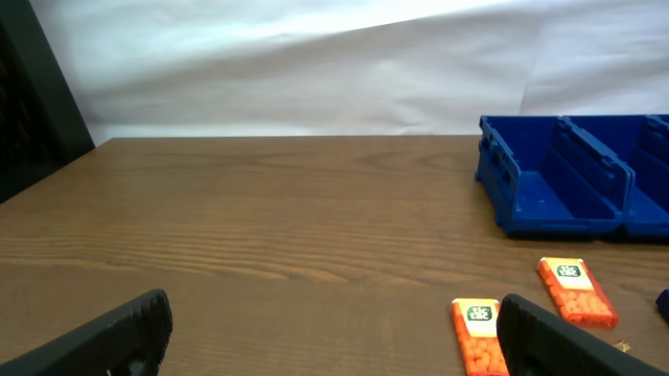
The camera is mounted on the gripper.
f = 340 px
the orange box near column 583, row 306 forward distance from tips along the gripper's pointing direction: 14 centimeters
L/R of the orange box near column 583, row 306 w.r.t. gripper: right
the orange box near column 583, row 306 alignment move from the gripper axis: right 20 centimeters, then down 13 centimeters
